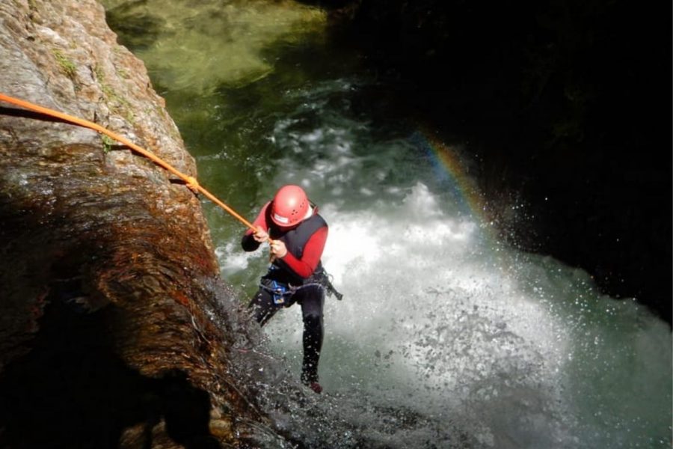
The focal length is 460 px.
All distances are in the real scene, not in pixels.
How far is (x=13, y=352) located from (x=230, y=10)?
35.1 feet

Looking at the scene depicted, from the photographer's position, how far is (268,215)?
4.29m

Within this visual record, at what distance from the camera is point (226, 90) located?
8438mm

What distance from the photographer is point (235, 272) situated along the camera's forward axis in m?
5.66

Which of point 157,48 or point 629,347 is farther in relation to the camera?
point 157,48

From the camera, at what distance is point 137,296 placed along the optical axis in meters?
2.67

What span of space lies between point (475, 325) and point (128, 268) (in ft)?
12.6

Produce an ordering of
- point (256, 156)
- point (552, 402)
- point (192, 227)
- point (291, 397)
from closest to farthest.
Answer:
point (291, 397), point (192, 227), point (552, 402), point (256, 156)

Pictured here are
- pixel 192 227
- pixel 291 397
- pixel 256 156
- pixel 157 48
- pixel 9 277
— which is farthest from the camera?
pixel 157 48

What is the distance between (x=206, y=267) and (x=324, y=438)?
1.55 meters

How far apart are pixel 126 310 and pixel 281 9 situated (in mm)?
10493

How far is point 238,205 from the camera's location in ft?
20.9

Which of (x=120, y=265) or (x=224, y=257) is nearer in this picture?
(x=120, y=265)

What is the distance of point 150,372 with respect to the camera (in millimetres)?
2275

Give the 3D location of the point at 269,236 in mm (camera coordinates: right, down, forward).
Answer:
(-624, 108, 4281)

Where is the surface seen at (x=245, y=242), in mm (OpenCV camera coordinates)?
(-817, 158, 4125)

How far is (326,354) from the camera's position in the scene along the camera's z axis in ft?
16.6

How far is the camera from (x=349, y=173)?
7145 millimetres

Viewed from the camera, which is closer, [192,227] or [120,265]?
[120,265]

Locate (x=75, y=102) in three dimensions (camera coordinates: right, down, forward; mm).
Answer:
(-2241, -1045, 3945)

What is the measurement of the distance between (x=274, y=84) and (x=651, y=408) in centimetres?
745

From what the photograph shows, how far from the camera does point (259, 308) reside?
4363mm

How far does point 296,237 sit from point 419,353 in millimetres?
2098
